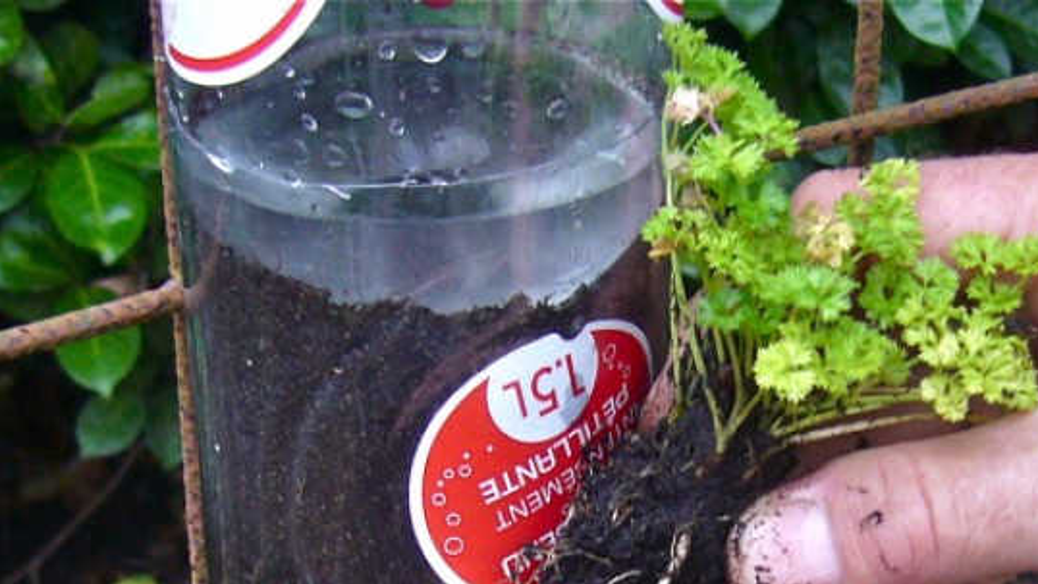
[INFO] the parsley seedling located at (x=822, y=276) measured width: 7.5 cm
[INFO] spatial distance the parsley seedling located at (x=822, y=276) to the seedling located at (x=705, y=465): 4.7 cm
